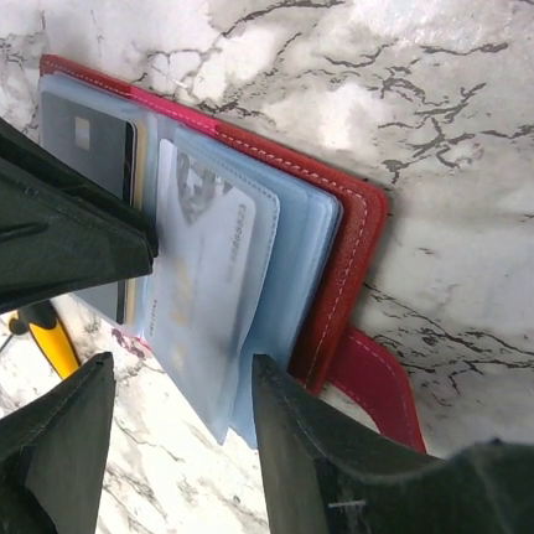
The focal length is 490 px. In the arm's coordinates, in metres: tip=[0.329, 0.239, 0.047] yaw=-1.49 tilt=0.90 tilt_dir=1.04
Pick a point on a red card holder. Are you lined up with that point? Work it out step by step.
Red card holder: pixel (319, 364)
Spot straight below the gripper: (219, 345)
Error right in the image ≈ 0.032 m
Error up in the image ≈ 0.001 m
Image right, in the arm's axes = (cos(yaw), sin(yaw)) = (cos(-1.49), sin(-1.49)) = (0.081, -0.997)
Image up, in the arm's axes = (-sin(yaw), cos(yaw)) = (0.997, 0.081)
Move = error right × image right + error up × image up = 0.032 × (0.081, -0.997) + 0.001 × (0.997, 0.081) = (0.004, -0.032) m
Goal = tip + move = (0.329, 0.239) + (0.004, -0.032) = (0.333, 0.207) m
Length of the move = √(0.004² + (-0.032)²) = 0.032 m
Lined up (within 0.02 m)? 0.032 ≥ 0.02, so no
